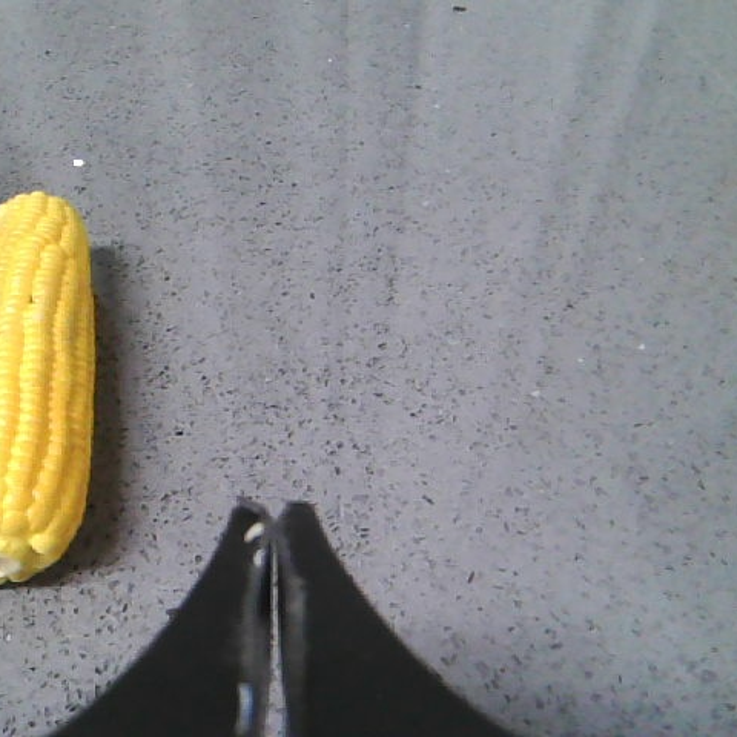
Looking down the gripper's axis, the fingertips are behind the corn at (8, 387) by 4.5 in.
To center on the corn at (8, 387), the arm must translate left.
